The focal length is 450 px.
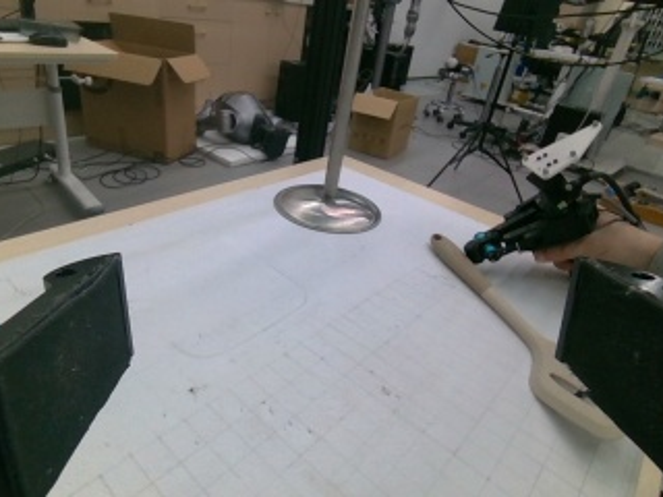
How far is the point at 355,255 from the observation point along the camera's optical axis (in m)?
0.530

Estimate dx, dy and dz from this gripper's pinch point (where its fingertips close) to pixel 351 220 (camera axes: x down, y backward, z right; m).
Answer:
(-0.045, -0.487, 0.024)

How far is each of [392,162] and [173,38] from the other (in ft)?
4.956

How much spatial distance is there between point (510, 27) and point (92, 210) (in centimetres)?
301.4

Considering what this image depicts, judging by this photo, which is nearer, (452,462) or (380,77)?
(452,462)

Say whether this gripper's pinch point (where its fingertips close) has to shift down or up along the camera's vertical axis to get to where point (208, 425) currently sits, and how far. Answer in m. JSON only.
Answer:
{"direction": "down", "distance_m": 0.112}

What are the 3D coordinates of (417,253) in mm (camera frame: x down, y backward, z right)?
(6, -560, 104)

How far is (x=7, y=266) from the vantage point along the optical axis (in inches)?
15.91

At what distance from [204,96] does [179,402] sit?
3.055 meters

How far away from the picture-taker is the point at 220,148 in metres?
2.606

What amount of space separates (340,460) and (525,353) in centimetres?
22.1

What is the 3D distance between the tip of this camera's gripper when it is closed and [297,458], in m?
0.219

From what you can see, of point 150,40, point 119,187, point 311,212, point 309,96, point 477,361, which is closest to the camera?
point 477,361

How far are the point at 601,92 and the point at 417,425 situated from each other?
12.530 ft

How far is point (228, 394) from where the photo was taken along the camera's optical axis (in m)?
0.323

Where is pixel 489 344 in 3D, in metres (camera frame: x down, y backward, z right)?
(0.089, -0.427, 0.146)

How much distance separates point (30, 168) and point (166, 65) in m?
0.817

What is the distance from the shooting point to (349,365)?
0.370m

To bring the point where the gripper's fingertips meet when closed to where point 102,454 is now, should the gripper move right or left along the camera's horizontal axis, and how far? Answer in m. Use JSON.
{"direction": "left", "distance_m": 0.142}

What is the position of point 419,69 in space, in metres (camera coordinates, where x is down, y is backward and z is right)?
(-1.815, -4.614, 0.882)

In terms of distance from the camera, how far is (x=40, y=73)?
1961 mm

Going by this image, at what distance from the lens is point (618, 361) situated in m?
0.078

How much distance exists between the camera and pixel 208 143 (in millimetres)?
2647

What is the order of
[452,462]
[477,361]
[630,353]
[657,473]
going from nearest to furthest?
[630,353]
[452,462]
[657,473]
[477,361]

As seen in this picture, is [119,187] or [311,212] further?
[119,187]

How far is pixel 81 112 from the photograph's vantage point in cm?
240.2
